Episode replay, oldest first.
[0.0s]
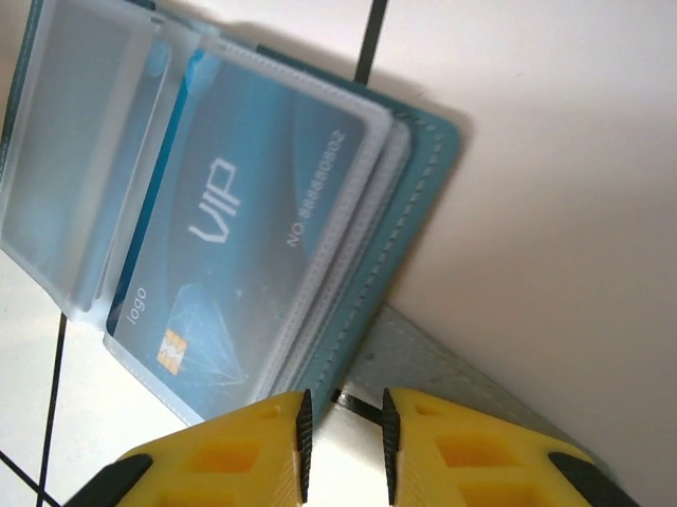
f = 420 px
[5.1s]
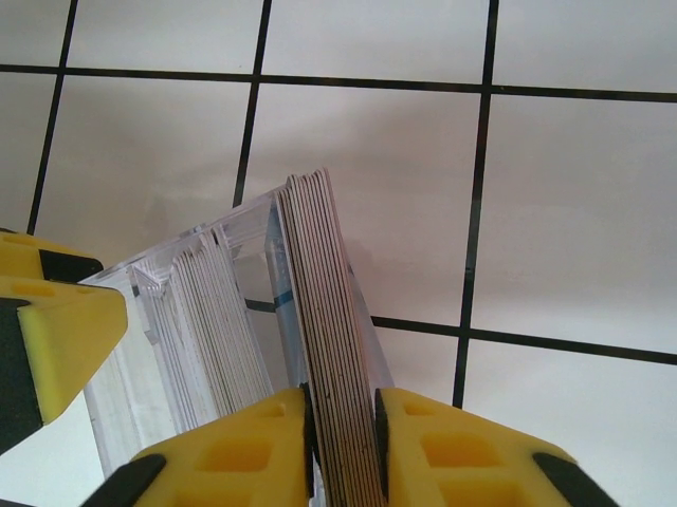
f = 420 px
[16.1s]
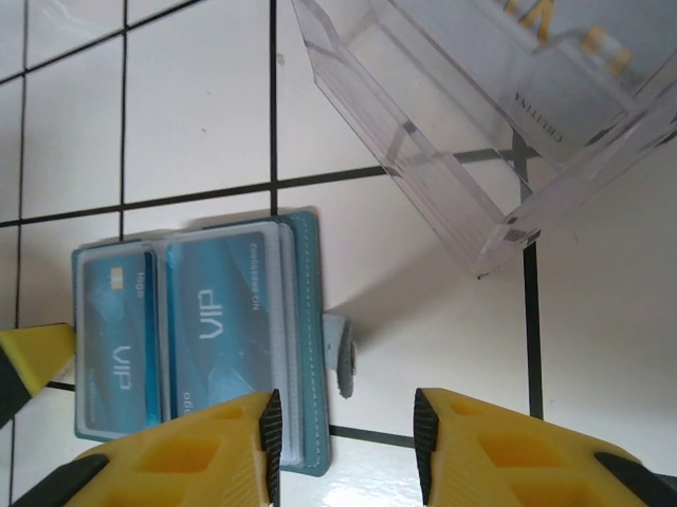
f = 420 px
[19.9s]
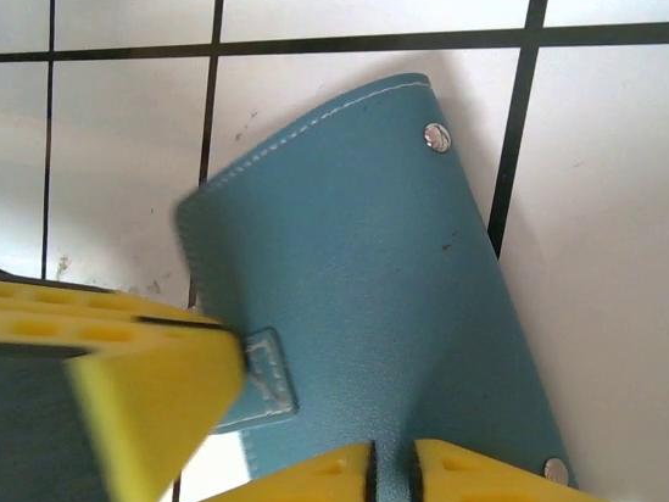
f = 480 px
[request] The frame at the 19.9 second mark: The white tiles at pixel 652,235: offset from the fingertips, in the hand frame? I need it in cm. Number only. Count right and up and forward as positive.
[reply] 5.1, 4.0, 2.1
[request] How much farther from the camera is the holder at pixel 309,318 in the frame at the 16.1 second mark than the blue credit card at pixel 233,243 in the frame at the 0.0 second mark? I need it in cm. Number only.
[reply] 6.1
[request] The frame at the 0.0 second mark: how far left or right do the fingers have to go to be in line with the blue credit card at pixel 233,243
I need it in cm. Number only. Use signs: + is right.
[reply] -2.8
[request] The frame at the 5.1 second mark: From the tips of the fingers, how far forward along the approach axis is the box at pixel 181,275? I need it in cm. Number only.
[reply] 3.1
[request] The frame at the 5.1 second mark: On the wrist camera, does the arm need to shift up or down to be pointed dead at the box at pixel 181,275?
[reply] up
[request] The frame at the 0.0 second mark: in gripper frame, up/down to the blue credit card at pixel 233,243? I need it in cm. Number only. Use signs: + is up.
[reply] 3.0
